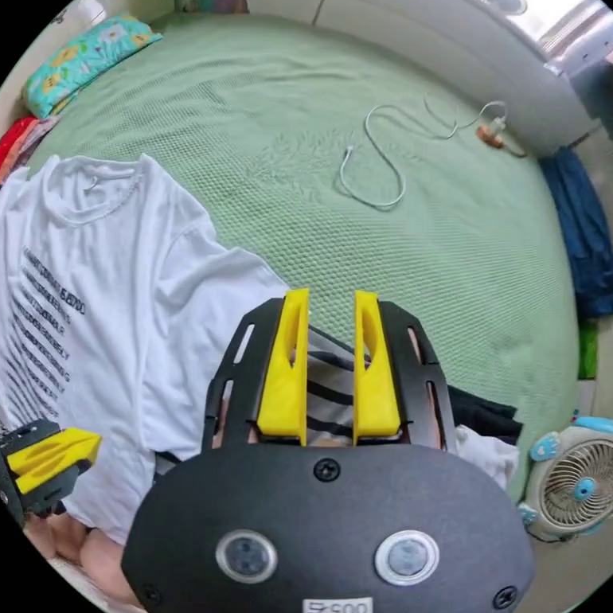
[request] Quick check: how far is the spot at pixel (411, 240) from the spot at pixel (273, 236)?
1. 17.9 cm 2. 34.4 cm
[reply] 1
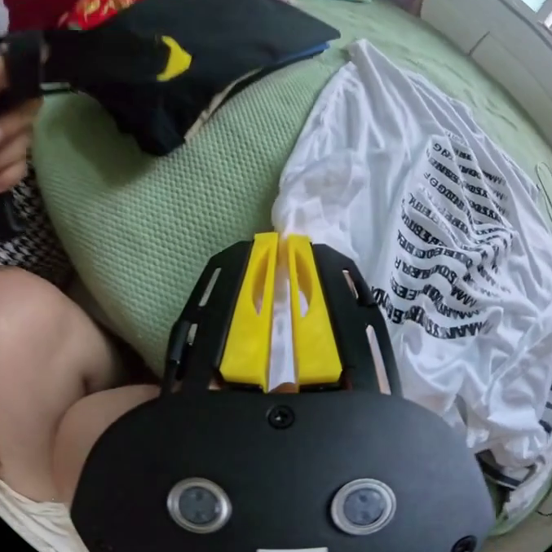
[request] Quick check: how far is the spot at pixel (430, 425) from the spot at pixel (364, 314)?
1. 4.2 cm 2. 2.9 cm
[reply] 1
